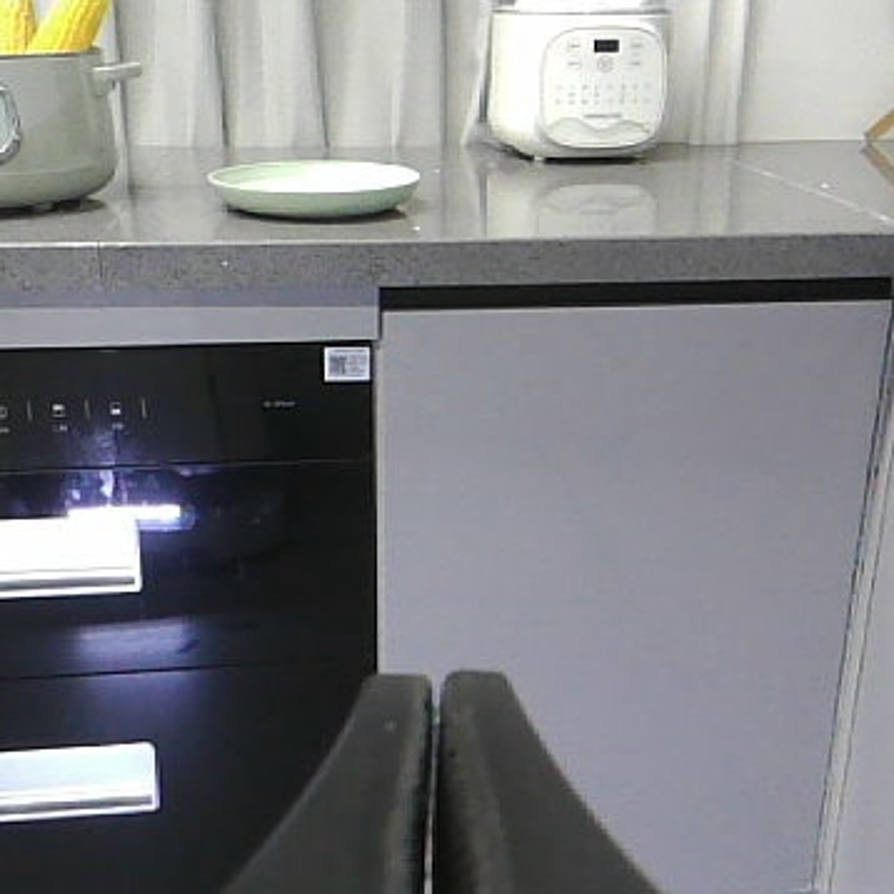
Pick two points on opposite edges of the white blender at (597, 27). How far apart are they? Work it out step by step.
Physical size ≈ 20.3 cm
Endpoints: (493, 27), (668, 27)
Size in the image = 668 - 493 = 175 px
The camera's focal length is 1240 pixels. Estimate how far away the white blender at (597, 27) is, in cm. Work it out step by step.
Distance = focal length × physical size / size in the image = 1240 × 20.3 / 175 = 143.8 cm
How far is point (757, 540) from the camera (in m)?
1.184
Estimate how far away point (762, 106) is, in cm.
167.6
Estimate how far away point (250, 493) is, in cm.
111.4
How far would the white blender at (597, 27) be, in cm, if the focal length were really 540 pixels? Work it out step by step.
Distance = focal length × physical size / size in the image = 540 × 20.3 / 175 = 62.6 cm
